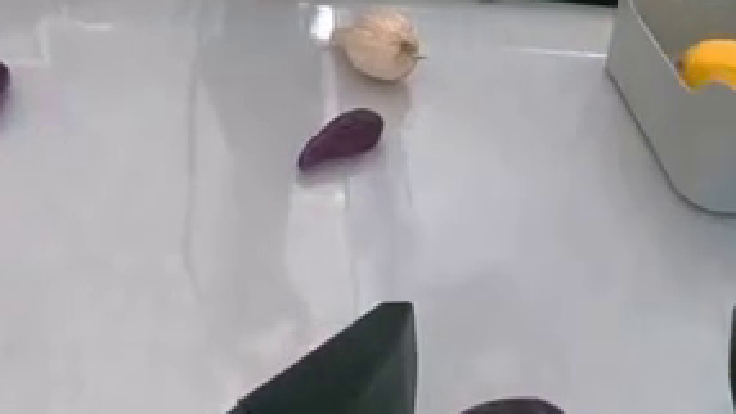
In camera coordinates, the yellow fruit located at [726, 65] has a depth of 44.3 cm.
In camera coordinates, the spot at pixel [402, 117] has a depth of 49.6 cm.
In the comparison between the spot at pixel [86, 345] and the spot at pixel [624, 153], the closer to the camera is the spot at pixel [86, 345].
